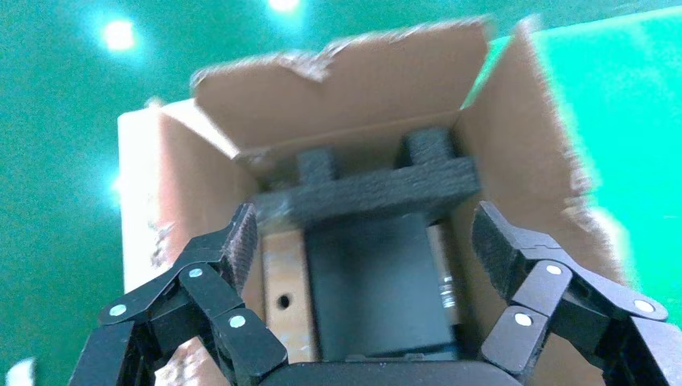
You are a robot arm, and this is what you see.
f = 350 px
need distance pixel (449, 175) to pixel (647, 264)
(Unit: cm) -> I get 30.0 cm.
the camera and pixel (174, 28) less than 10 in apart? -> Nope
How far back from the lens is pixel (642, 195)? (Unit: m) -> Estimated at 0.417 m.
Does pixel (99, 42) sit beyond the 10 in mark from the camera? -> Yep
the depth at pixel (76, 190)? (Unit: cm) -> The depth is 48.6 cm.
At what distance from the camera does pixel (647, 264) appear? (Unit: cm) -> Depth: 40.8 cm.
